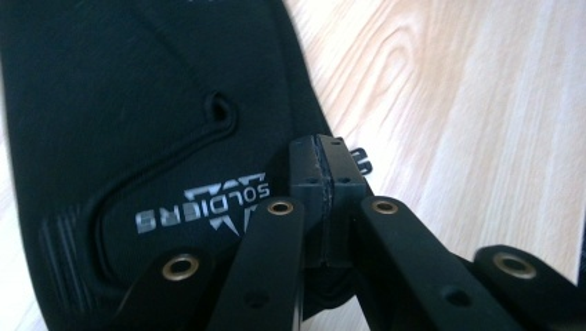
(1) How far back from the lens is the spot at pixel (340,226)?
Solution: 86mm
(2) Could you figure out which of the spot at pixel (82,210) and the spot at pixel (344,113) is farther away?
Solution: the spot at pixel (344,113)
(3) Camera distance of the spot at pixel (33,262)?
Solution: 82mm
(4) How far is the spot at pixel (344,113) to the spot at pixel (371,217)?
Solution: 73mm
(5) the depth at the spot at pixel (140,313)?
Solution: 50mm
